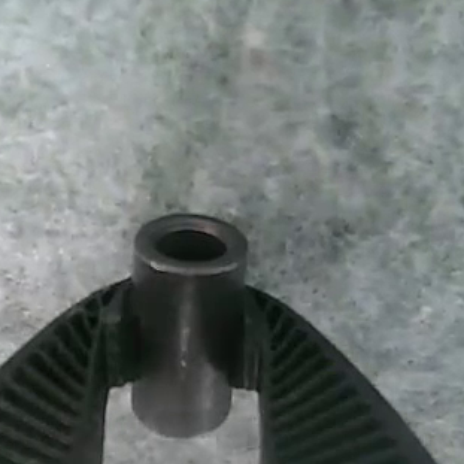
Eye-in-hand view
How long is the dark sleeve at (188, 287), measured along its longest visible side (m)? ~0.039 m.
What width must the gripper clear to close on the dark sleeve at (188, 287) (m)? ~0.021 m.
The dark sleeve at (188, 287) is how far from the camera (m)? ~0.106 m.
